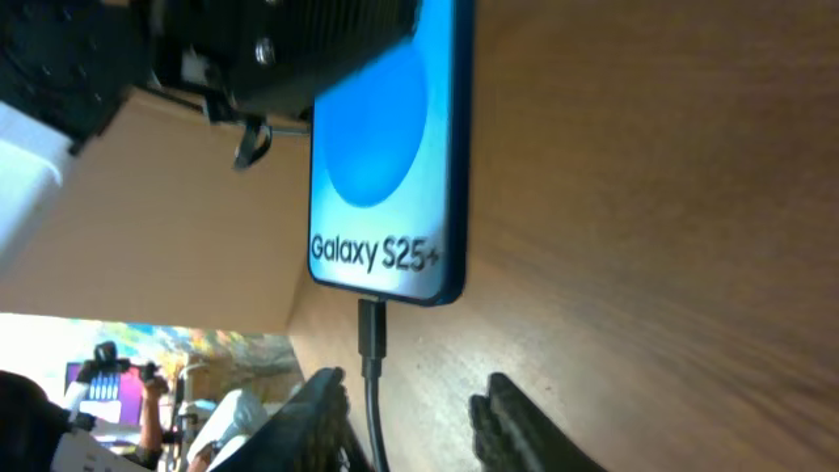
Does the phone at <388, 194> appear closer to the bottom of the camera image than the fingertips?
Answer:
no
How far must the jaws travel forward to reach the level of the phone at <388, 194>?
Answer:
0.046 meters
